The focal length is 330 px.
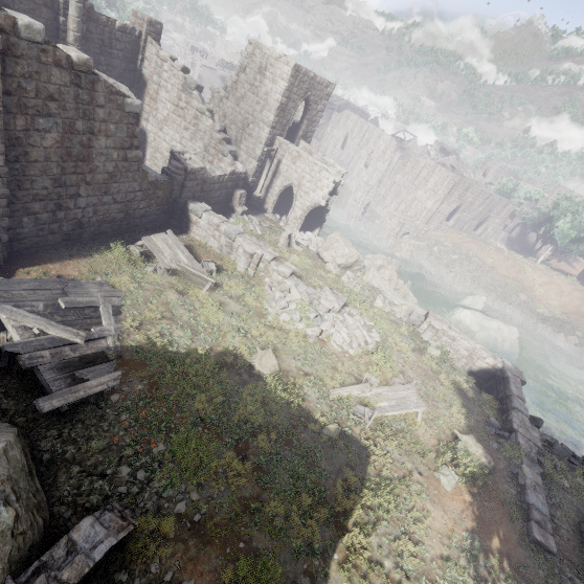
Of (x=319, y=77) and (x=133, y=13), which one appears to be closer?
(x=133, y=13)

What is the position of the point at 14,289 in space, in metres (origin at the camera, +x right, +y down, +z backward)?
(-7.48, -0.06, -8.90)

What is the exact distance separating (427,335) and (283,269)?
9.32 meters

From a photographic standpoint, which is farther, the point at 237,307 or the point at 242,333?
the point at 237,307

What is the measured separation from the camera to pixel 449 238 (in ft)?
155

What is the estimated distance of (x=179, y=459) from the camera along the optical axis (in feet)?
26.0

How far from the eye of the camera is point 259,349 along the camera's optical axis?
474 inches

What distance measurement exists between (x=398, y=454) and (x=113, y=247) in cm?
1323

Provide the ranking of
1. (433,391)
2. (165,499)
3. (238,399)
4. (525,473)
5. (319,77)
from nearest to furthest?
(165,499) < (238,399) < (525,473) < (433,391) < (319,77)

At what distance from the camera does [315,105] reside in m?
26.6

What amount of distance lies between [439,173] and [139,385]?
45.4 m

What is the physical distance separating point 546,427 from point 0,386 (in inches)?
1047

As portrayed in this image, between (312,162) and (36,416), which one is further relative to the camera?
(312,162)

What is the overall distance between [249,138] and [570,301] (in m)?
40.0

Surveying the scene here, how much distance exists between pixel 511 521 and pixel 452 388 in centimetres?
578

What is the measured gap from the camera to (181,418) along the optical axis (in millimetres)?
9138

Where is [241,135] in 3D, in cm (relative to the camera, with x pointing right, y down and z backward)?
(-386, -1178, -2581)

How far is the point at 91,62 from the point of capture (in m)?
10.6

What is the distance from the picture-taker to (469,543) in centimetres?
906

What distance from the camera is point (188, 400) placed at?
9.68 metres

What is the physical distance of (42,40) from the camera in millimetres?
9226

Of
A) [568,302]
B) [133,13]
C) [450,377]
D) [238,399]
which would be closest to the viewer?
[238,399]

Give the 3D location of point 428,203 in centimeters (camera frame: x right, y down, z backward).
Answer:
(1778, -1144, -4451)
